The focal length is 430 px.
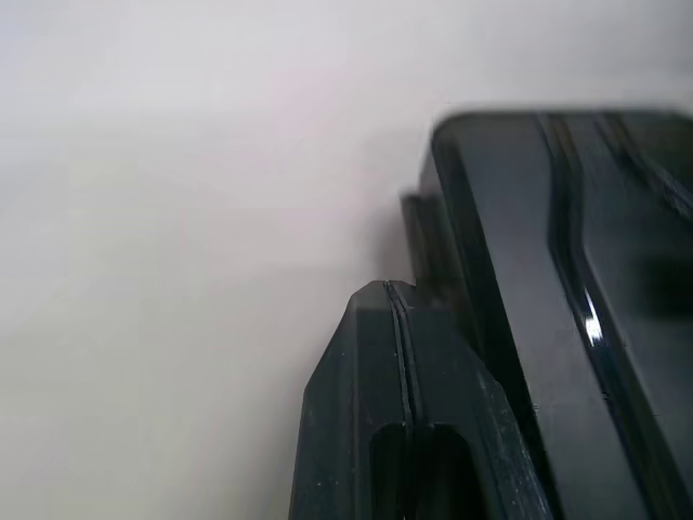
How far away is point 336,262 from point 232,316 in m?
0.029

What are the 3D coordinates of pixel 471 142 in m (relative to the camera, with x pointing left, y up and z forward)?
(-0.028, 0.027, 0.095)

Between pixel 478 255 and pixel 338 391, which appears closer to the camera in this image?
pixel 338 391

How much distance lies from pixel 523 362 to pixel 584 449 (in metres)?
0.015

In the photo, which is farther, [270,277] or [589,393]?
[270,277]

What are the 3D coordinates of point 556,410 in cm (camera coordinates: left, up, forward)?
(-3.4, -2.4, 6.8)

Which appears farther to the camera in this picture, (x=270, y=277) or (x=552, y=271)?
(x=270, y=277)

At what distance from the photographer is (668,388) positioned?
0.231 feet

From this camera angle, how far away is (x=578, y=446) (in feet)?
0.216

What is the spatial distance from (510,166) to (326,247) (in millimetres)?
48

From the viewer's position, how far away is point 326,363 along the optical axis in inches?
2.57

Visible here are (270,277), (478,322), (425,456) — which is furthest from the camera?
(270,277)

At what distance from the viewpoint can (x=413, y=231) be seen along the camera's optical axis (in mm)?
106

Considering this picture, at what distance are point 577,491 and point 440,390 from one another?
0.026 m

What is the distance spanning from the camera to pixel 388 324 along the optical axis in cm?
7.2

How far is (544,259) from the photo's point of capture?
0.082 meters

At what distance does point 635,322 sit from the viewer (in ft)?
0.252

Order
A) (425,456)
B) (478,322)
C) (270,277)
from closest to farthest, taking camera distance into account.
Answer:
1. (425,456)
2. (478,322)
3. (270,277)

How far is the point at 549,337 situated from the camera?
0.074 meters

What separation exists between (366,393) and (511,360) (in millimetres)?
29

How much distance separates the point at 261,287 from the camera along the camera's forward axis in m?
0.104

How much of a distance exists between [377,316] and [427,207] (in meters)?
0.039

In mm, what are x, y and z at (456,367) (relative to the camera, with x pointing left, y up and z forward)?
(-17, -16, 66)
